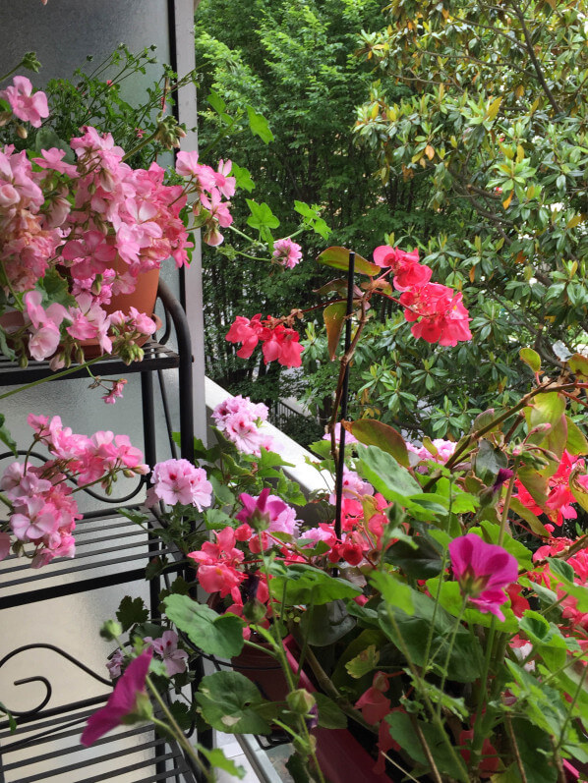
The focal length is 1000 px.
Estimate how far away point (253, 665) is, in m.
1.19
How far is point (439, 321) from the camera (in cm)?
119.2
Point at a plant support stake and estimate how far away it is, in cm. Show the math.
Position in the image: (343, 396)
Opposite edges: (337, 537), (351, 251)
Span in pixels = sqrt((351 - 337)^2 + (537 - 251)^2) = 286 px
Physical span ≈ 31.0 cm
Distance from the camera = focal length * physical span / span in pixels = 1000 * 31.0 / 286 = 108.4 cm
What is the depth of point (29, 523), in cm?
121.1
